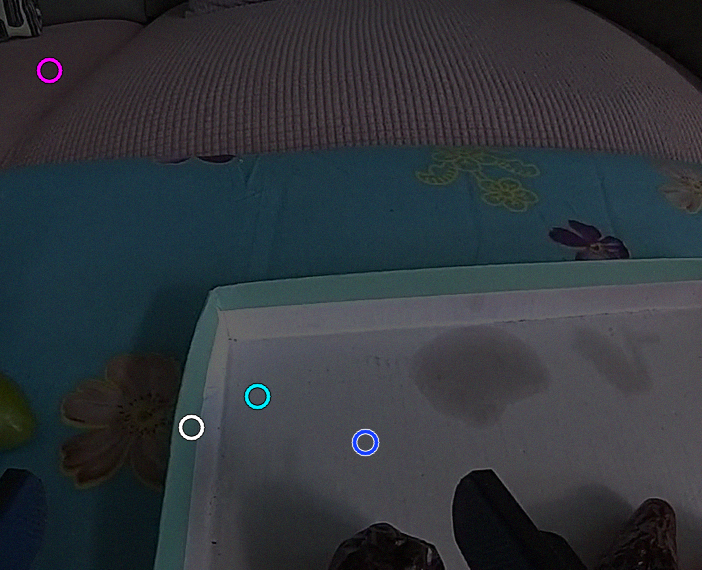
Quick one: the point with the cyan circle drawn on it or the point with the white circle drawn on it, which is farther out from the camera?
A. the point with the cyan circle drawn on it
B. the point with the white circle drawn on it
A

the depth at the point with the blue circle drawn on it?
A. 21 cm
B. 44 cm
A

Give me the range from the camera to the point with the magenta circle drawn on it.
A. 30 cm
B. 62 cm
B

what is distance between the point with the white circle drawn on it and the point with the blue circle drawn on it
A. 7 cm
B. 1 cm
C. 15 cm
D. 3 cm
A

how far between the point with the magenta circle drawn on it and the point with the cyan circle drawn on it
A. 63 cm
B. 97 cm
A

